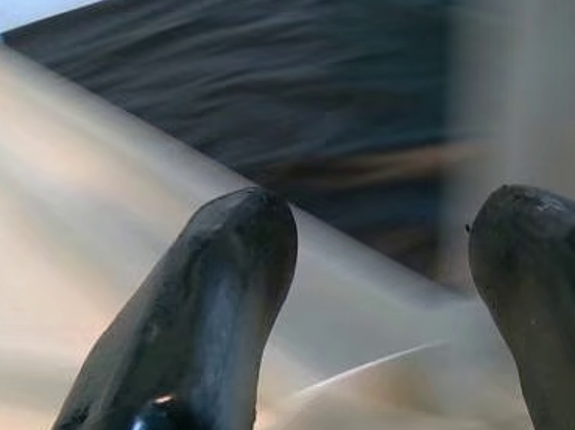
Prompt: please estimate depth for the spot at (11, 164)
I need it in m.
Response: 0.317 m

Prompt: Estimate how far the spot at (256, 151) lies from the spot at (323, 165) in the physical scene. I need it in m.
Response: 0.038 m

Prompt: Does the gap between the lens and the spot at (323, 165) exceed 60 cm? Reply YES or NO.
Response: NO

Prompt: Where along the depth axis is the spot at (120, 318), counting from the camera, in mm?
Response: 71 mm

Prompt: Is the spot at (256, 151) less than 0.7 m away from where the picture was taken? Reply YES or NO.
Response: YES

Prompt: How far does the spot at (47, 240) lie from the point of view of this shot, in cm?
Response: 26.7 cm

